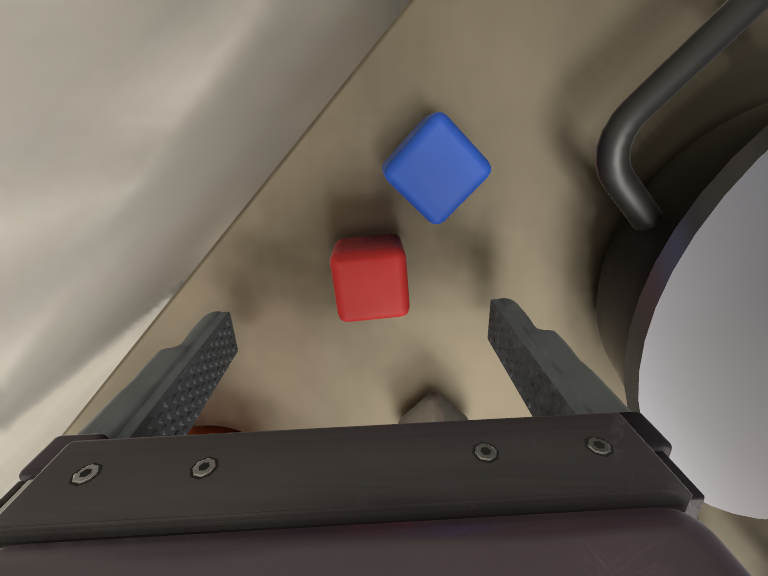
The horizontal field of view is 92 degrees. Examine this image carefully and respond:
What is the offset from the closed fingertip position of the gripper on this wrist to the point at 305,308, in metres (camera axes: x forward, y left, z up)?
(0.018, 0.029, 0.006)

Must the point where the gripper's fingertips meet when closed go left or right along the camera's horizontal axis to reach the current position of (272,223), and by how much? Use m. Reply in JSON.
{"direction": "left", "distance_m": 0.040}

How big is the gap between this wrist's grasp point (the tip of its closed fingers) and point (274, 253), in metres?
0.05

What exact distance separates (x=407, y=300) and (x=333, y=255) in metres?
0.04

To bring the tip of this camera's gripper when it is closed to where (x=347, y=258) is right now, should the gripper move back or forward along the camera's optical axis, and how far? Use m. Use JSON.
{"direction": "back", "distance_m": 0.021}

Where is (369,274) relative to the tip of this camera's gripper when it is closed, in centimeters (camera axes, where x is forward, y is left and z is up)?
(-1.9, -0.4, 2.2)

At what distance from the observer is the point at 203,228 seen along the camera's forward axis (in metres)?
0.40

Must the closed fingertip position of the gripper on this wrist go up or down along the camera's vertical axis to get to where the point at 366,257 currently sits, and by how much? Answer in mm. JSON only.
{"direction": "up", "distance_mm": 28}

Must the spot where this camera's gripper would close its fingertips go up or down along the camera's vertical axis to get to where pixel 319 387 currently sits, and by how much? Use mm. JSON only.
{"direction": "down", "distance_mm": 37}

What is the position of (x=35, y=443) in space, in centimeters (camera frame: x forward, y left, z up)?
(49.6, 46.5, -20.8)

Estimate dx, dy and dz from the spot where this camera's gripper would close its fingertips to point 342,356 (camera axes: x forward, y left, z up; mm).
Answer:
(29, 12, -19)

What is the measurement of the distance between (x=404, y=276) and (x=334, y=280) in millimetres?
28

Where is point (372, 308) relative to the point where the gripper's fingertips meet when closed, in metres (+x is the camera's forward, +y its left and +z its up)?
(-0.013, -0.005, 0.008)

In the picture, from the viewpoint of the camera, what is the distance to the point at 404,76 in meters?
0.15

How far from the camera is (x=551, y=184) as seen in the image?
0.537ft

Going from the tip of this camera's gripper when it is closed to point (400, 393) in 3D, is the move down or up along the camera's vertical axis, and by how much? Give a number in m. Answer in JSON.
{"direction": "down", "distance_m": 0.041}

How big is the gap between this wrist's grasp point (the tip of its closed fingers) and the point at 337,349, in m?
0.03

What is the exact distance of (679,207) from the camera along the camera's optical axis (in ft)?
0.43

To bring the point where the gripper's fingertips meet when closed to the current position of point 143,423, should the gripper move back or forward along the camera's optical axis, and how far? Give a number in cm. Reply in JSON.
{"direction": "back", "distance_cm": 6.6}

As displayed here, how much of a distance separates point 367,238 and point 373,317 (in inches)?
1.37
